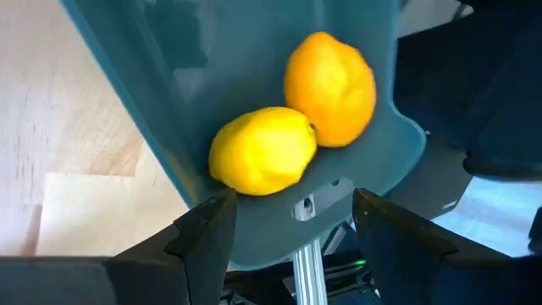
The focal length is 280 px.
**Question:** Find the gripper displacement, left-right and up-down in the camera view, that aligns it with the blue bin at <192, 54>. Give it in centimetres. Spell it out.
**Answer:** left six centimetres; up six centimetres

**Question:** Need to know: does aligning with the yellow fruit at <264, 143> require a leftward move of the jaws? Yes or no?
**Answer:** yes

**Question:** How far does the TCP still need to travel forward to reach the level of the blue bin? Give it in centimetres. Spell it out.
**Answer:** seven centimetres

**Question:** Along the tool's pointing axis, how far past the tip is the yellow fruit at <264, 143>? Give it in centimetres. Spell it out.
**Answer:** five centimetres

